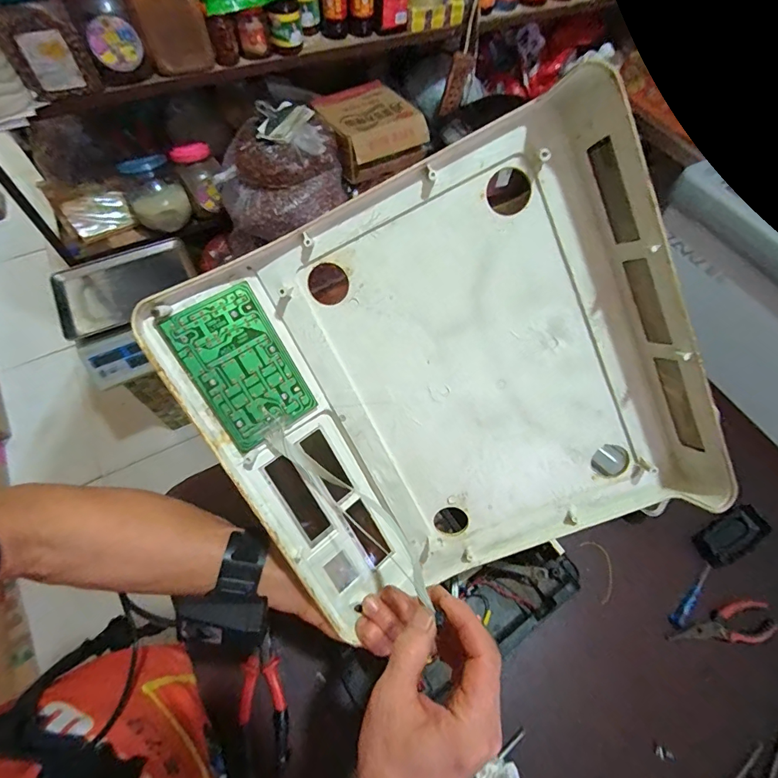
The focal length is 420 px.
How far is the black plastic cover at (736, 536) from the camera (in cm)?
63.5
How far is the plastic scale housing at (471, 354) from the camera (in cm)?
32.9
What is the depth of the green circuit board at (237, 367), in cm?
31.7
